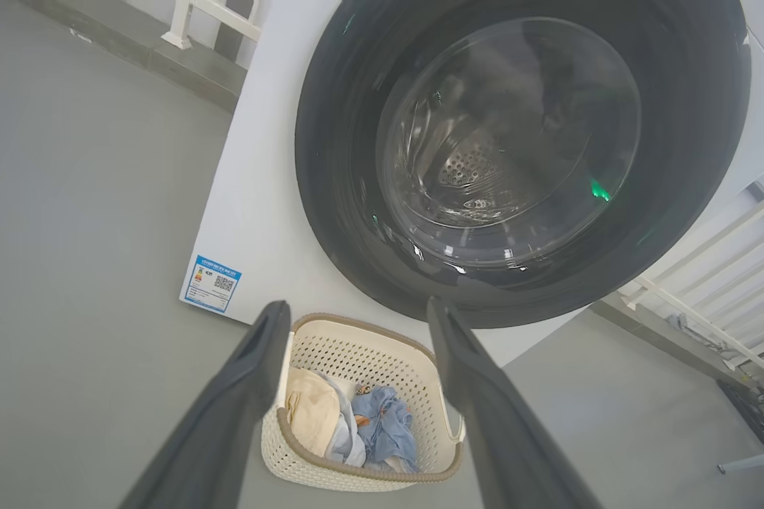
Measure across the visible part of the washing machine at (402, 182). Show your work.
Real size: about 68.2 cm
Edge pixels: (213, 182), (749, 182)
Size in the image = 749 - 213 = 536 px
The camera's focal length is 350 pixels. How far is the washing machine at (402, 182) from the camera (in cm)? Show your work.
Depth = focal length * real size / size in the image = 350 * 68.2 / 536 = 44.5 cm
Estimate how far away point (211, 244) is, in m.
0.489
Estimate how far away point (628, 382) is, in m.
1.265
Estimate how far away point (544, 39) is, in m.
0.355
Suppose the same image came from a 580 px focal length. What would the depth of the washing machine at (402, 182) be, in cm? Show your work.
Depth = focal length * real size / size in the image = 580 * 68.2 / 536 = 73.8 cm
